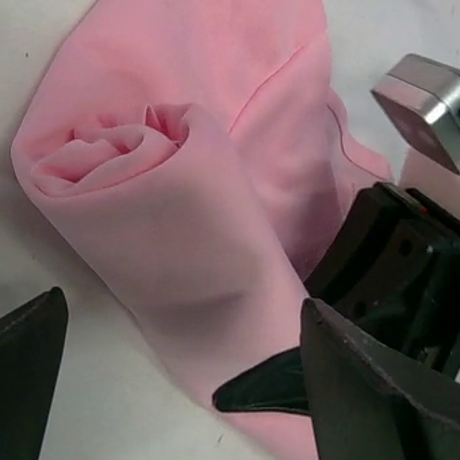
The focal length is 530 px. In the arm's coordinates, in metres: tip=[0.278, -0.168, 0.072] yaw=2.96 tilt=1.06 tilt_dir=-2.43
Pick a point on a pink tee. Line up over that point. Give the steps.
Pink tee: pixel (180, 215)
Going straight down, the gripper lands at: (57, 276)
Gap right in the picture ≈ 0.012 m
Gap up in the picture ≈ 0.025 m
Picture right, in the arm's axes = (cos(yaw), sin(yaw)) = (cos(2.96), sin(2.96)) = (-0.984, 0.181)
Picture up, in the arm's axes = (-sin(yaw), cos(yaw)) = (-0.181, -0.984)
Move = gap right · picture right + gap up · picture up = 0.012 · (-0.984, 0.181) + 0.025 · (-0.181, -0.984) = (-0.016, -0.022) m
New position = tip + move = (0.278, -0.168) + (-0.016, -0.022) = (0.262, -0.190) m
Length of the move = √((-0.016)² + (-0.022)²) = 0.027 m
Lined up before the move (within 0.02 m)? 0.027 ≥ 0.02, so no
